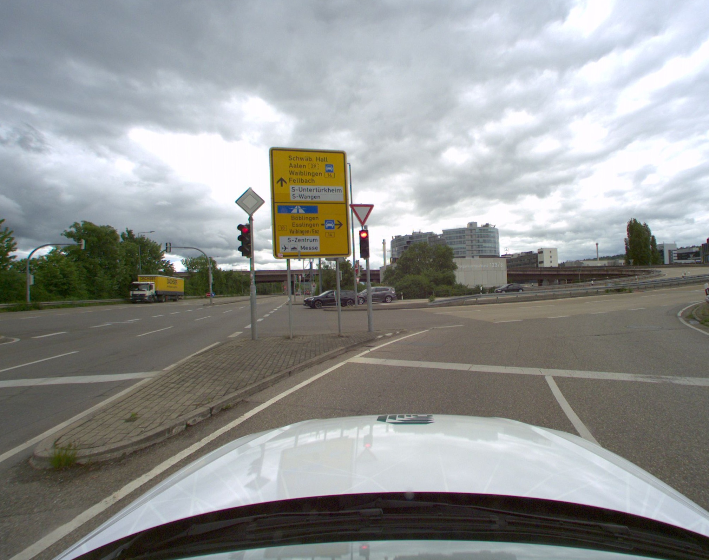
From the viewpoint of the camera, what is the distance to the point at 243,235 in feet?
33.4

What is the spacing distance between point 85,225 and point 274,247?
47.8 m

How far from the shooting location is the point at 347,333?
11.0m

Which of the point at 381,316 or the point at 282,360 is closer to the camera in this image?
the point at 282,360

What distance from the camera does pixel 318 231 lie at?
10.5m

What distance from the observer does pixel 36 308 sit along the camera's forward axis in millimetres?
35459

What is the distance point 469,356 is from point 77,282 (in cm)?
5041

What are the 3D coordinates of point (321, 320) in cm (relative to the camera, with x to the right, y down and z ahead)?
(-153, 199, 1714)

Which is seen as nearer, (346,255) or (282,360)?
(282,360)

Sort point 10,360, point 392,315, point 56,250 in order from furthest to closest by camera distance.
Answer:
1. point 56,250
2. point 392,315
3. point 10,360

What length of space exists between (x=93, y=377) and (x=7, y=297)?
123 feet

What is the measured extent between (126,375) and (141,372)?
0.75 feet

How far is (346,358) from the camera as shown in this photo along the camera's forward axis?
288 inches

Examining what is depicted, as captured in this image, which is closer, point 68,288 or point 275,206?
point 275,206

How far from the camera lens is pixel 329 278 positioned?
63258 millimetres

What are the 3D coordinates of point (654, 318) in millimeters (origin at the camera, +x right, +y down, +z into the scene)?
(11885, 1508, 11984)

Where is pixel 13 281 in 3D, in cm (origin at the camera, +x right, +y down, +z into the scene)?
(-2932, 16, 3416)

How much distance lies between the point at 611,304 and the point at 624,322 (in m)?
9.71

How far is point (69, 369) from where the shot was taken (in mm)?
7653

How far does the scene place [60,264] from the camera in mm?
41451

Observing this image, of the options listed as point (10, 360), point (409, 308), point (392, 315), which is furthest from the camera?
point (409, 308)

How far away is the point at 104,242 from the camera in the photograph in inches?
1898

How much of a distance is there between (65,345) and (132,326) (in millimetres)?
5523
